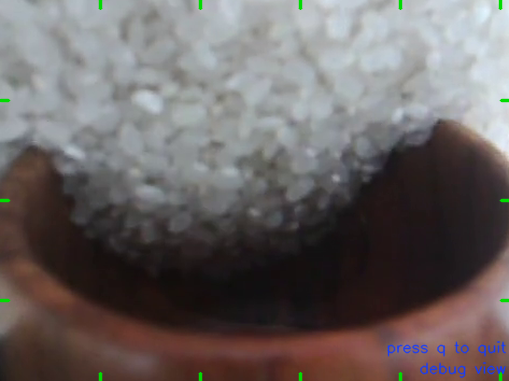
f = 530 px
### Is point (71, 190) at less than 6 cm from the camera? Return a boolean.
false

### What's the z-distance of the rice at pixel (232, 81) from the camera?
about 8.6 cm

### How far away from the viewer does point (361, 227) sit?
about 11.2 cm

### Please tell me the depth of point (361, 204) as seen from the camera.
about 11.0 cm

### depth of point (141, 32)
about 7.9 cm

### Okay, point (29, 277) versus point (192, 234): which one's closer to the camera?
point (29, 277)

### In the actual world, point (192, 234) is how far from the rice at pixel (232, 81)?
about 3.3 cm

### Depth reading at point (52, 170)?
about 8.7 cm

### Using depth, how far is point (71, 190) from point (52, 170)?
about 0.5 cm

